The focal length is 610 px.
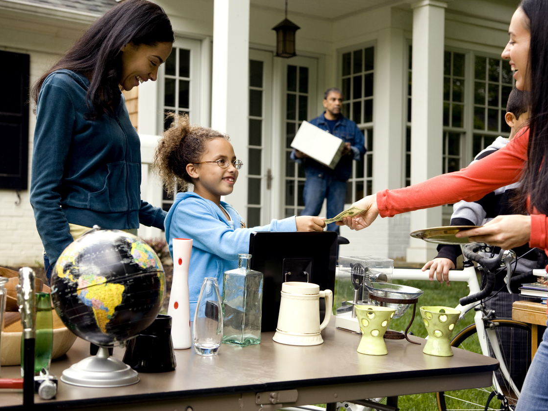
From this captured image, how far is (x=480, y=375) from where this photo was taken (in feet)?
5.97

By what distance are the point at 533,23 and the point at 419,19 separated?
6.76m

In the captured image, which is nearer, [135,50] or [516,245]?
[516,245]

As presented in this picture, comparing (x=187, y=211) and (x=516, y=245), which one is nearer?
(x=516, y=245)

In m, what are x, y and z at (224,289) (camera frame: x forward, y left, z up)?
(1.96, 0.16, -0.27)

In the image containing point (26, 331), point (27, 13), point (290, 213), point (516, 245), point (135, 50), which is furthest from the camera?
point (290, 213)

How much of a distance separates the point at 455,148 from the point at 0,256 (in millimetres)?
6775

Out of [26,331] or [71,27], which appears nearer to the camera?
[26,331]

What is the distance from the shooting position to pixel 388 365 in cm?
176

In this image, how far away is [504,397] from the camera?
296 cm

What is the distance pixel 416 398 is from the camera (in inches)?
153

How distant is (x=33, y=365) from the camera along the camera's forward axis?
4.13 feet

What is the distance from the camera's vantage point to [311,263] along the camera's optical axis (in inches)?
86.9

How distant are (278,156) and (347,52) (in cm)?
196

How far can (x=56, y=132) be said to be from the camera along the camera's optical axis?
218 cm

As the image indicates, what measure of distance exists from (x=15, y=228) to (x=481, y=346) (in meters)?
6.17

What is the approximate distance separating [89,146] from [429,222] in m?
6.46

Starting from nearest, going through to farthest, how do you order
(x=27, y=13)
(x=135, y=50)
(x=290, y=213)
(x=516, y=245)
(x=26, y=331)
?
(x=26, y=331), (x=516, y=245), (x=135, y=50), (x=27, y=13), (x=290, y=213)

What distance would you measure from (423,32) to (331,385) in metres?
7.03

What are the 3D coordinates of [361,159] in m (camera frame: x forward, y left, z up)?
(9.28, -1.34, 0.70)

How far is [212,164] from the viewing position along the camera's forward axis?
2739mm

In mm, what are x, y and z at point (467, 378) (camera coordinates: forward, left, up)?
(1804, -576, -514)

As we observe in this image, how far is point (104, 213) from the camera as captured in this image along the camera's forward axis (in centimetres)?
235
